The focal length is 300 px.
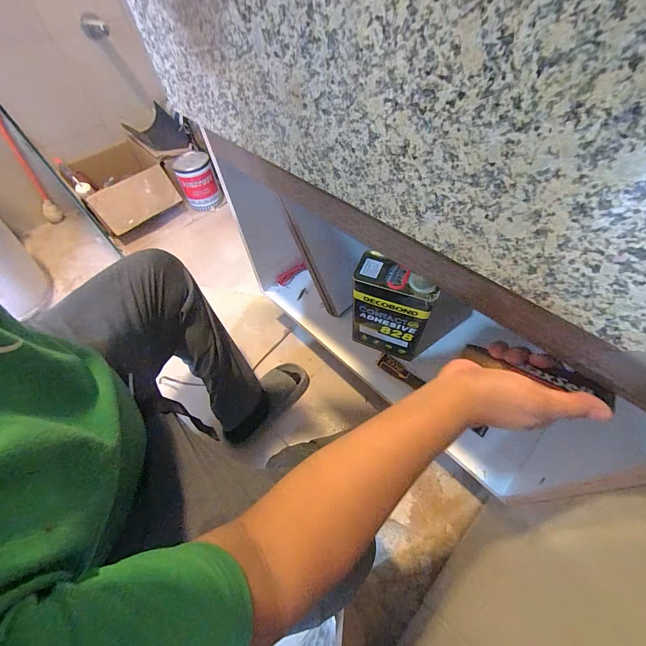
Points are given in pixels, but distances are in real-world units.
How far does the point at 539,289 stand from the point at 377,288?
36.0 cm

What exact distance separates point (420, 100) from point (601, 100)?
104 millimetres

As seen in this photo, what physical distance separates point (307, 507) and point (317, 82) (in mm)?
366

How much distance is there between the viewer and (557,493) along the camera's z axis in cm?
44.5

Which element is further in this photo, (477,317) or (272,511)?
(477,317)

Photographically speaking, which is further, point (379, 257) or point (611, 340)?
point (379, 257)

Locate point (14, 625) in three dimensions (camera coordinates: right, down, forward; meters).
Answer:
(-0.135, 0.132, 0.133)

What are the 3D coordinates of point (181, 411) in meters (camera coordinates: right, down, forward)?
(-0.212, 0.133, 0.458)

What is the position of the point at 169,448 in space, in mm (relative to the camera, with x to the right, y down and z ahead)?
(-197, 161, 389)

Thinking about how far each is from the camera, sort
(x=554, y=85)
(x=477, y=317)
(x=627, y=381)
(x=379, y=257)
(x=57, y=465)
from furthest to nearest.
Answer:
(x=477, y=317), (x=379, y=257), (x=627, y=381), (x=57, y=465), (x=554, y=85)

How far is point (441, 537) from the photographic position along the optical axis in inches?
26.69

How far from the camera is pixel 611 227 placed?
0.585 ft

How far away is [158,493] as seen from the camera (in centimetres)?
33.9

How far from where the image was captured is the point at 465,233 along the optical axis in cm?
25.2

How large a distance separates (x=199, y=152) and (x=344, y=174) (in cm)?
134.5

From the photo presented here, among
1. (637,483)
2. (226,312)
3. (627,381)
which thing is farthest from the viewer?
(226,312)

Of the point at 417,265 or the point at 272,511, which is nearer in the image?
the point at 272,511

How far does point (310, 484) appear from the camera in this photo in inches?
10.66

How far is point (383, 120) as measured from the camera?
0.24m

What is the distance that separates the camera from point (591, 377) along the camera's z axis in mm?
287

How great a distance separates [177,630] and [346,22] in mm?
400

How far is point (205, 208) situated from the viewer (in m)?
1.46

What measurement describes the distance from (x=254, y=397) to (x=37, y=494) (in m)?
0.57
